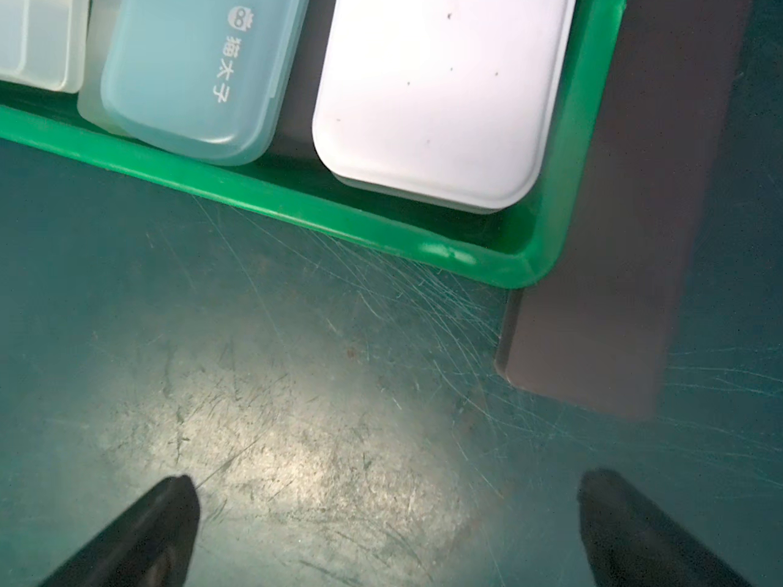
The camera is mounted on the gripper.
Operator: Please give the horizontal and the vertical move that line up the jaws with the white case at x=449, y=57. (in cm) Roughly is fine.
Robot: 2 right / 9 up
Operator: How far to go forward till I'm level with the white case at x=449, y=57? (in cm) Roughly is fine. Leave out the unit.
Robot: 11
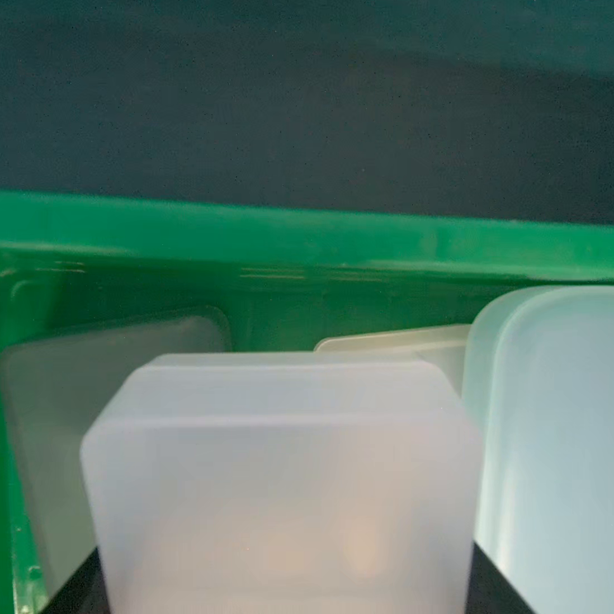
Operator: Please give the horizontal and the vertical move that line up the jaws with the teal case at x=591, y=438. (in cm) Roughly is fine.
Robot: 9 right / 0 up
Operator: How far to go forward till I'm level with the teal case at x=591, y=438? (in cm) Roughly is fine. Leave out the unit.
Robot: 2
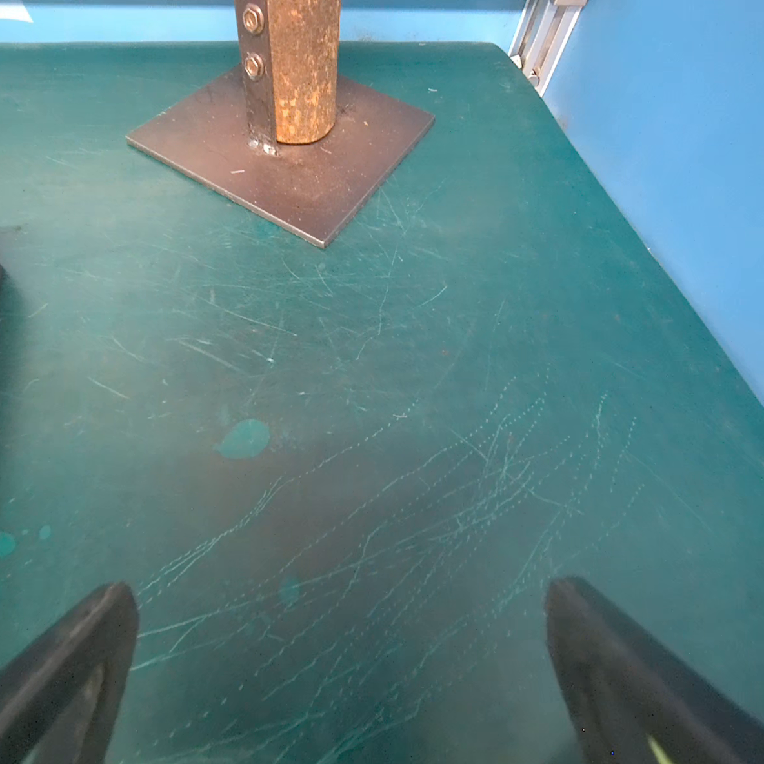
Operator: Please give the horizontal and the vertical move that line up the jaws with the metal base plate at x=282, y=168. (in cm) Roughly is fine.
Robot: 3 left / 7 up
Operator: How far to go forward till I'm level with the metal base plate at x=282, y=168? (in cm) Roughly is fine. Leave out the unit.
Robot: 22
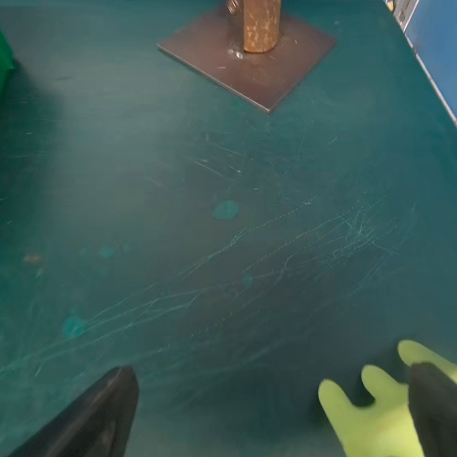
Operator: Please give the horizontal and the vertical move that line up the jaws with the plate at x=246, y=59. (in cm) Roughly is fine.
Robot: 2 left / 10 up
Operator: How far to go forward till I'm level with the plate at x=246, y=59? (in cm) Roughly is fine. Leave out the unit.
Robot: 28
